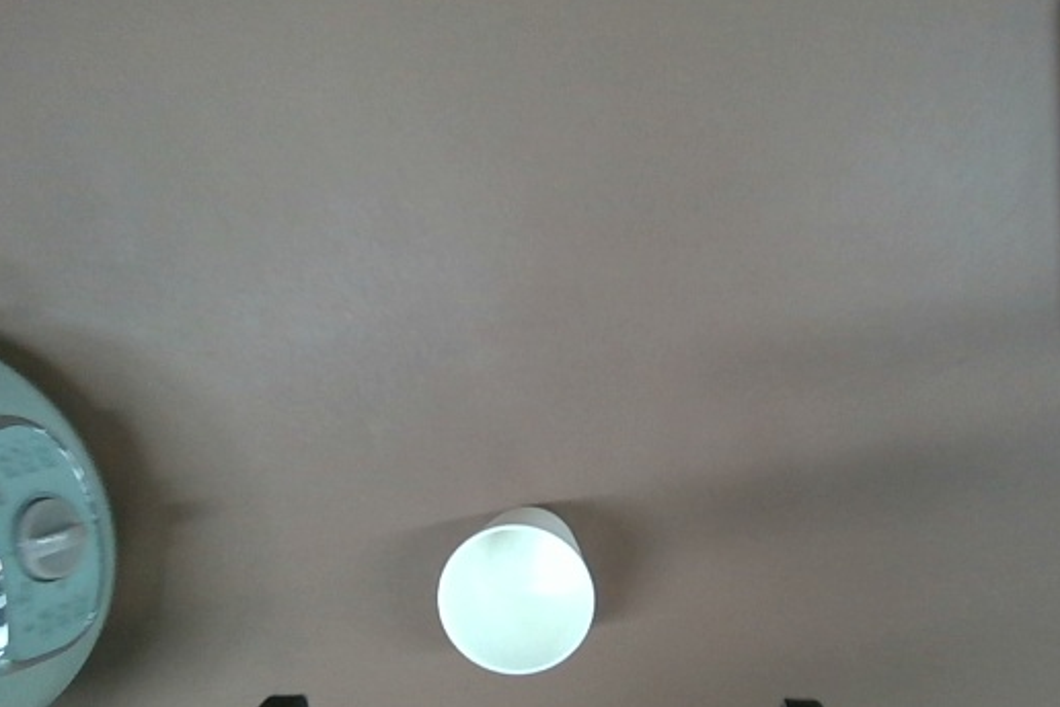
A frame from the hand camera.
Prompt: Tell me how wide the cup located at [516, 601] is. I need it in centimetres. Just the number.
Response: 7.5

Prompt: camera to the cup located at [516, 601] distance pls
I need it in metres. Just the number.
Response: 0.396

